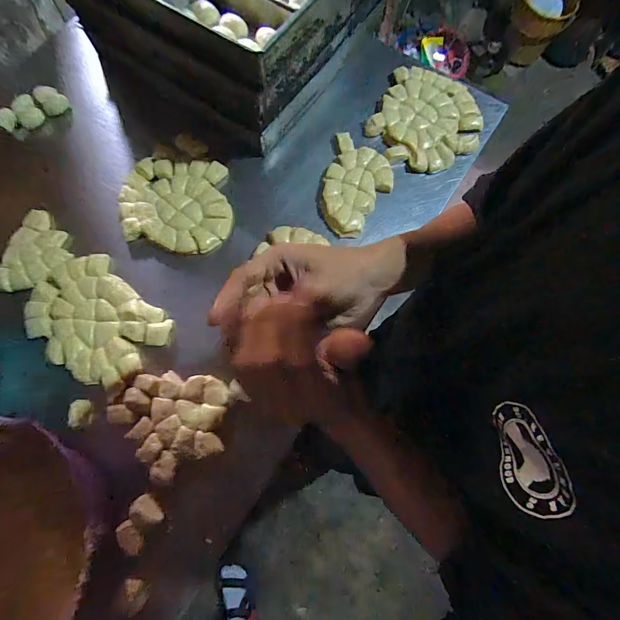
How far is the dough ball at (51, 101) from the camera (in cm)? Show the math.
Opposite edges: (39, 85), (63, 114)
Actual size: about 7.4 cm
Apparent size = sqrt((63 - 39)^2 + (114 - 85)^2) = 38 px
Focal length: about 350 px
Depth = focal length * actual size / apparent size = 350 * 7.4 / 38 = 68.2 cm
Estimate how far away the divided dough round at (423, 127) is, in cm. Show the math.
Opposite edges: (380, 102), (479, 145)
Actual size: about 21.1 cm
Apparent size = sqrt((479 - 380)^2 + (145 - 102)^2) = 108 px
Depth = focal length * actual size / apparent size = 350 * 21.1 / 108 = 68.4 cm
